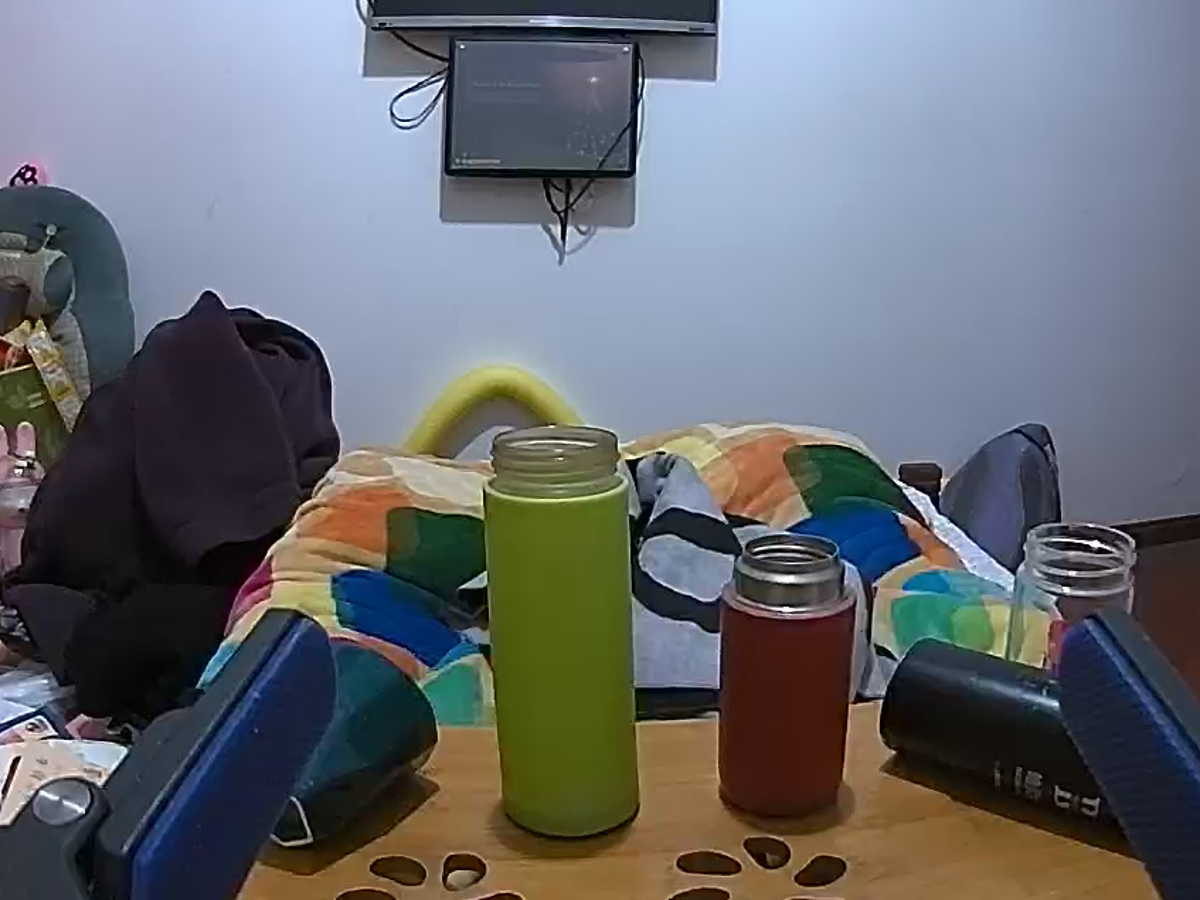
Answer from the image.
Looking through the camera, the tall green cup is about 34.5 cm away.
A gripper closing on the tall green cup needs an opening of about 6.0 cm.
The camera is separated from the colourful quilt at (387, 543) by 88.2 cm.
